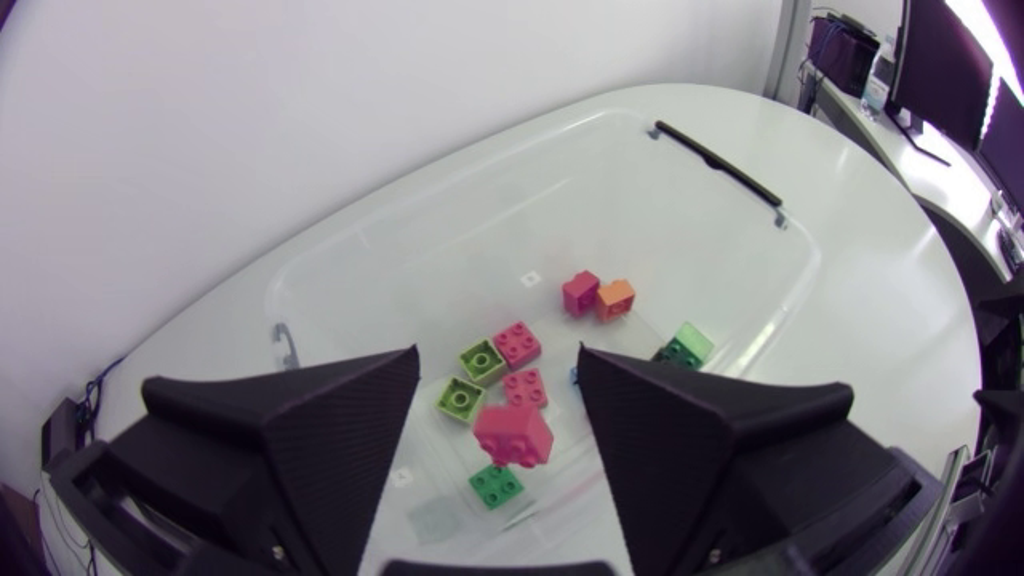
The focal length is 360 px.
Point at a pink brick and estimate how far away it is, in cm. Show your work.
Pixel: (517, 344)
Opposite edges: (507, 328), (527, 360)
Size in pixels = √((527 − 507)² + (360 − 328)²) = 38 px
Real size ≈ 3.4 cm
Depth = focal length × real size / size in pixels = 360 × 3.4 / 38 = 32.2 cm
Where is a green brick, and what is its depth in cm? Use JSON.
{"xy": [496, 485], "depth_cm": 23.8}
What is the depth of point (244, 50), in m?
0.288
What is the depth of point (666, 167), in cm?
23.4
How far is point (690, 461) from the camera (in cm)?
4.8
